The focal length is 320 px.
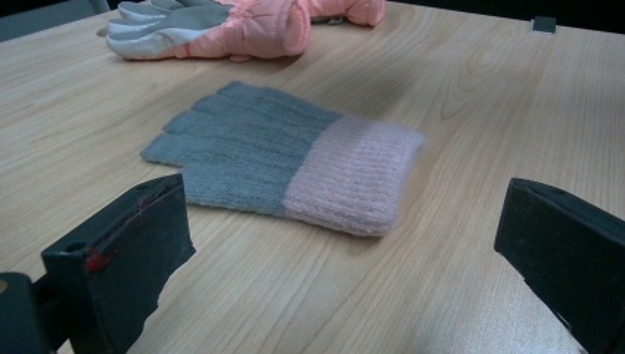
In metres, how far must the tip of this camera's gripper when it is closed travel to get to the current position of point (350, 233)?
0.044

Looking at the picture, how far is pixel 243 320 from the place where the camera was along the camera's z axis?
0.124 m

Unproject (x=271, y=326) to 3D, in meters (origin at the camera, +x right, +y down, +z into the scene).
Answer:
(-0.016, 0.057, 0.122)

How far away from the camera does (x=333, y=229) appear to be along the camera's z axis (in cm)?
15.5

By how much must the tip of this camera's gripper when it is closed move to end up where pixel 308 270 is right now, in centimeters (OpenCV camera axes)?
(-1.1, 3.3, 2.5)

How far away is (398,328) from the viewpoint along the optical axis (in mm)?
120

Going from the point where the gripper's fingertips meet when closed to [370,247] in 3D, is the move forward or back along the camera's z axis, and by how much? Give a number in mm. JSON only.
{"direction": "forward", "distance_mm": 33}

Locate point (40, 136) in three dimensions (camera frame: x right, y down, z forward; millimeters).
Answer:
(-190, -29, 222)

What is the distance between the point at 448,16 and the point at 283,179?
0.335m

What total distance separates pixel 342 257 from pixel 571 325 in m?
0.087

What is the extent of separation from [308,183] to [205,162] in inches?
2.57

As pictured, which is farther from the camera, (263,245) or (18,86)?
(18,86)

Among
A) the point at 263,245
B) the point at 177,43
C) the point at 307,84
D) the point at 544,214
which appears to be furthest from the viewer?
the point at 177,43

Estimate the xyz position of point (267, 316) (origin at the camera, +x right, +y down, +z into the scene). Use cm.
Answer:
(-1.8, 5.4, 12.5)

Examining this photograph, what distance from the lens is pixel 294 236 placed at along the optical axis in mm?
153

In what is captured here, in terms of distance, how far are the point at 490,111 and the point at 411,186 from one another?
10.3 centimetres

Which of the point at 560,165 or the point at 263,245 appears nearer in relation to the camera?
the point at 263,245

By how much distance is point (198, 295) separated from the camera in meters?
0.132

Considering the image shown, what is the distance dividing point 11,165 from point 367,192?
0.221m

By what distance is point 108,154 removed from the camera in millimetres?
204

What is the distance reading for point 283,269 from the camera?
140 mm

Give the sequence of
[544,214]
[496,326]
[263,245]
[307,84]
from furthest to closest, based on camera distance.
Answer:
[307,84] > [263,245] > [496,326] > [544,214]

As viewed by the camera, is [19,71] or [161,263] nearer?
[161,263]

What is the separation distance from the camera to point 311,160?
0.171m

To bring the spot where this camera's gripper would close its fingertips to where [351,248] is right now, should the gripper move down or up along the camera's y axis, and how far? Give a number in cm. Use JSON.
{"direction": "down", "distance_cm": 2.5}

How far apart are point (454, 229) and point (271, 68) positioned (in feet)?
0.693

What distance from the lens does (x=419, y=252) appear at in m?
0.144
